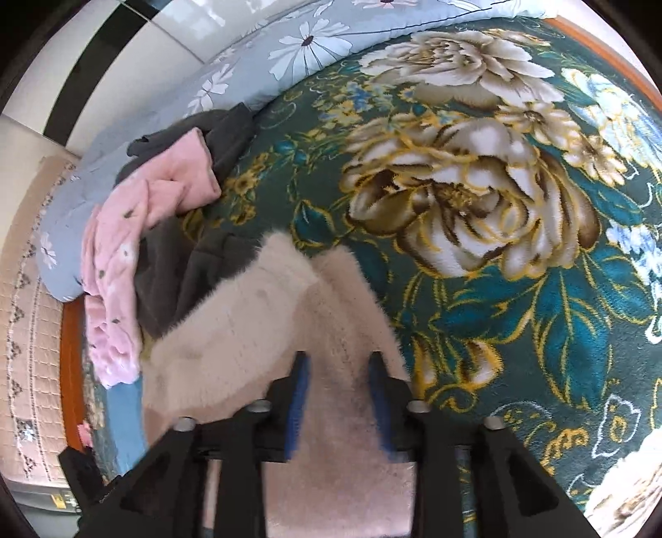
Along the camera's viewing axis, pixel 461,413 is 140 millimeters out.
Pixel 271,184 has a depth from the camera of 278 millimeters.
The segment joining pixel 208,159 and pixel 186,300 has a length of 229 millimeters.
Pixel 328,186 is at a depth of 236 millimeters.
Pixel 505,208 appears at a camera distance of 156 millimeters.
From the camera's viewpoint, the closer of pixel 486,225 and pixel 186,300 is pixel 486,225.
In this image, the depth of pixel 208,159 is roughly 316 millimeters.
